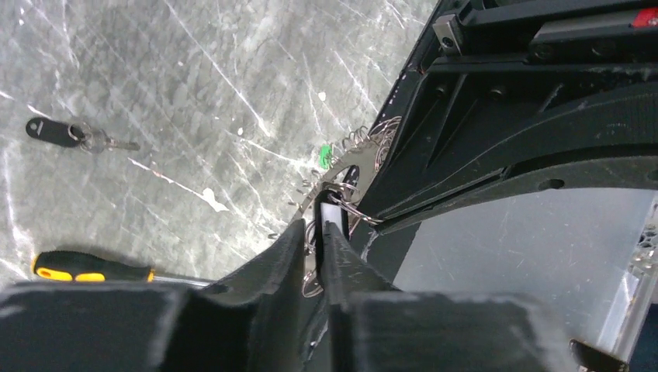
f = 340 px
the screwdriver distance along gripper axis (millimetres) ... 55
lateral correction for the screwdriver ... left
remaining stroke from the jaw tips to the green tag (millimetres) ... 211
